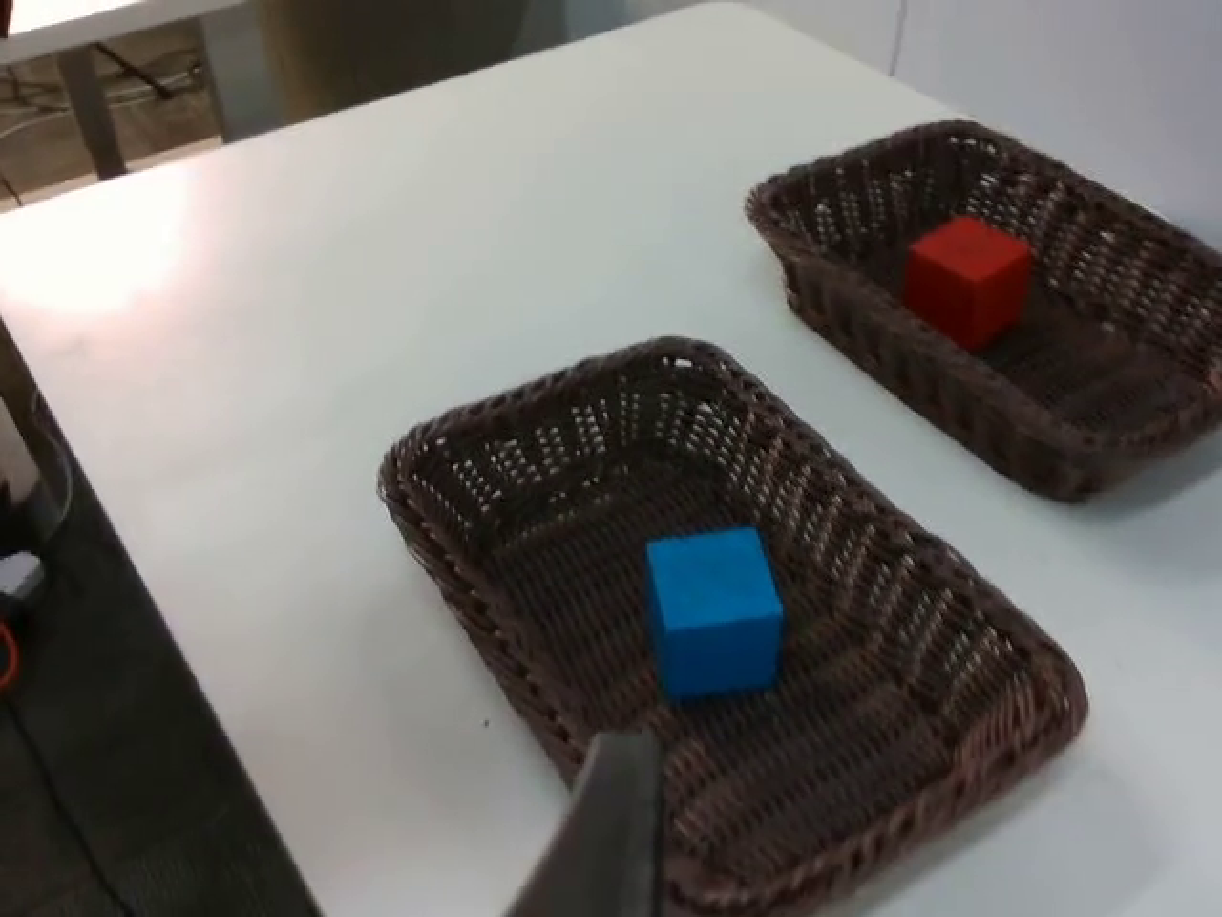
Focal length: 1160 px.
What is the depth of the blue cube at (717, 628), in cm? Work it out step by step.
Actual span ≈ 6.8 cm
Edge pixels: (704, 535), (727, 692)
Span in pixels = sqrt((727 - 704)^2 + (692 - 535)^2) = 159 px
Distance = focal length * actual span / span in pixels = 1160 * 6.8 / 159 = 49.6 cm
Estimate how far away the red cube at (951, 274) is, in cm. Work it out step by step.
Actual span ≈ 7.4 cm
Edge pixels: (909, 253), (1021, 308)
Span in pixels = sqrt((1021 - 909)^2 + (308 - 253)^2) = 125 px
Distance = focal length * actual span / span in pixels = 1160 * 7.4 / 125 = 68.7 cm
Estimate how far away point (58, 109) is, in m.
2.55
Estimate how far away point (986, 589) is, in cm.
47.4
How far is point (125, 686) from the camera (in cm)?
146.0
